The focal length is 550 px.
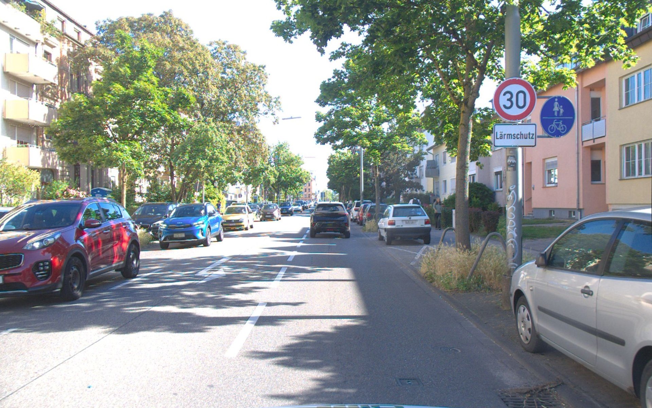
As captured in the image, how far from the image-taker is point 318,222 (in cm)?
2341

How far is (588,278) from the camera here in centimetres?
443

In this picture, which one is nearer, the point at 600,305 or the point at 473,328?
the point at 600,305

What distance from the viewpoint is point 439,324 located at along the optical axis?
7.06 meters

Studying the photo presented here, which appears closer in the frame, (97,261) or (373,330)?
(373,330)

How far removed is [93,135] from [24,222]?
9.07 metres

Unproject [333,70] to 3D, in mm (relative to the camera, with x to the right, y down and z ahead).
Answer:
(48, -3018, 13333)

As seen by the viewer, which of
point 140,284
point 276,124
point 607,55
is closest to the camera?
point 607,55

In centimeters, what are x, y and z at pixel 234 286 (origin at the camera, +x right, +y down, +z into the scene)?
(-174, 146, 987)

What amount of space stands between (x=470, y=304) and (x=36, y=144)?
119ft

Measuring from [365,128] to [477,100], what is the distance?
18565 mm

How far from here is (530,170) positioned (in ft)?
123

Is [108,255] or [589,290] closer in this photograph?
[589,290]

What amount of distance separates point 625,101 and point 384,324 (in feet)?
75.6

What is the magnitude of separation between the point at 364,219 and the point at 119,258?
2326 centimetres

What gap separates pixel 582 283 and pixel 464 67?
8.73 meters

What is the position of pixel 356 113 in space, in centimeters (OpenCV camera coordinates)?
(126, -413, 2729)

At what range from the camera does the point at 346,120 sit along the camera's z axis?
2754 cm

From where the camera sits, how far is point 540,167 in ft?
114

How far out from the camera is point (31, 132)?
36.3 meters

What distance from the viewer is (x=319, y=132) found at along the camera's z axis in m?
30.9

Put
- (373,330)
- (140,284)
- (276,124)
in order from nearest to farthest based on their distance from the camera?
(373,330), (140,284), (276,124)

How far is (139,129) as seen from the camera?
19968mm
